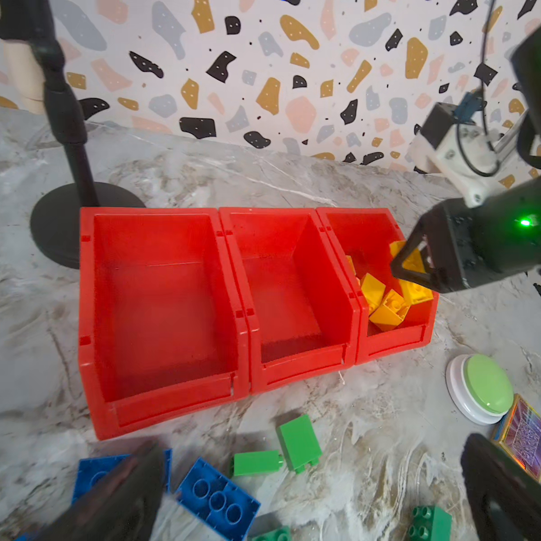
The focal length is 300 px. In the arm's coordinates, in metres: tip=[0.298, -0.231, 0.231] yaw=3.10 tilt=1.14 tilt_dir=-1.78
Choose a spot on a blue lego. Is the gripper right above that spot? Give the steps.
Blue lego: at (210, 497)
Where the gripper would land: (222, 505)
Offset right in the image ≈ -0.010 m
Offset up in the image ≈ 0.005 m
Image right, in the arm's axes = (cos(yaw), sin(yaw)) = (cos(3.10), sin(3.10)) = (-0.999, 0.042)
Image up, in the arm's axes = (-sin(yaw), cos(yaw)) = (-0.042, -0.999)
Move = offset right × image right + offset up × image up = -0.010 × (-0.999, 0.042) + 0.005 × (-0.042, -0.999) = (0.010, -0.005) m
Goal = tip + move = (0.298, -0.231) + (0.010, -0.005) = (0.308, -0.236) m
Distance to move = √(0.010² + (-0.005)²) = 0.011 m
Lined up (within 0.02 m)? 0.011 < 0.02, so yes
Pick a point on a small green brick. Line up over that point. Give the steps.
Small green brick: at (433, 521)
Where the gripper would land: (222, 505)
Offset right in the image ≈ 0.192 m
Offset up in the image ≈ -0.011 m
Image right, in the arm's axes = (cos(yaw), sin(yaw)) = (cos(3.10), sin(3.10)) = (-0.999, 0.042)
Image up, in the arm's axes = (-sin(yaw), cos(yaw)) = (-0.042, -0.999)
Move = offset right × image right + offset up × image up = 0.192 × (-0.999, 0.042) + (-0.011) × (-0.042, -0.999) = (-0.191, 0.019) m
Goal = tip + move = (0.298, -0.231) + (-0.191, 0.019) = (0.107, -0.212) m
Distance to move = √((-0.191)² + 0.019²) = 0.192 m
Lined up before the move (within 0.02 m)? 0.192 ≥ 0.02, so no
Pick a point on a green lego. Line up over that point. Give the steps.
Green lego: at (300, 446)
Where the gripper would land: (222, 505)
Offset right in the image ≈ 0.066 m
Offset up in the image ≈ 0.045 m
Image right, in the arm's axes = (cos(yaw), sin(yaw)) = (cos(3.10), sin(3.10)) = (-0.999, 0.042)
Image up, in the arm's axes = (-sin(yaw), cos(yaw)) = (-0.042, -0.999)
Move = offset right × image right + offset up × image up = 0.066 × (-0.999, 0.042) + 0.045 × (-0.042, -0.999) = (-0.068, -0.042) m
Goal = tip + move = (0.298, -0.231) + (-0.068, -0.042) = (0.230, -0.273) m
Distance to move = √((-0.068)² + (-0.042)²) = 0.080 m
Lined up before the move (within 0.02 m)? 0.080 ≥ 0.02, so no
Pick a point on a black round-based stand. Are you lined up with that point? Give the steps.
Black round-based stand: at (54, 222)
Where the gripper would land: (222, 505)
Offset right in the image ≈ -0.213 m
Offset up in the image ≈ 0.230 m
Image right, in the arm's axes = (cos(yaw), sin(yaw)) = (cos(3.10), sin(3.10)) = (-0.999, 0.042)
Image up, in the arm's axes = (-sin(yaw), cos(yaw)) = (-0.042, -0.999)
Move = offset right × image right + offset up × image up = -0.213 × (-0.999, 0.042) + 0.230 × (-0.042, -0.999) = (0.203, -0.239) m
Goal = tip + move = (0.298, -0.231) + (0.203, -0.239) = (0.501, -0.470) m
Distance to move = √(0.203² + (-0.239)²) = 0.314 m
Lined up (within 0.02 m)? 0.314 ≥ 0.02, so no
